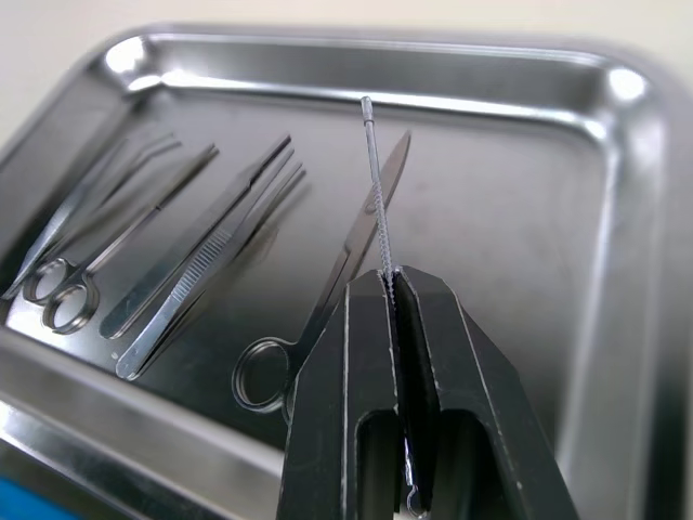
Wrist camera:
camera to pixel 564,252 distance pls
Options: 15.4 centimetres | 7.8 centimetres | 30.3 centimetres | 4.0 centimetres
15.4 centimetres
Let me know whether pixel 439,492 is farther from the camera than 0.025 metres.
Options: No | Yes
Yes
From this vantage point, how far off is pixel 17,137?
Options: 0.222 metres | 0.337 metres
0.222 metres
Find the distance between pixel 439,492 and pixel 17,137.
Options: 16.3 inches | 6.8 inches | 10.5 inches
10.5 inches
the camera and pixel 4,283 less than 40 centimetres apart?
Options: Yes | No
Yes
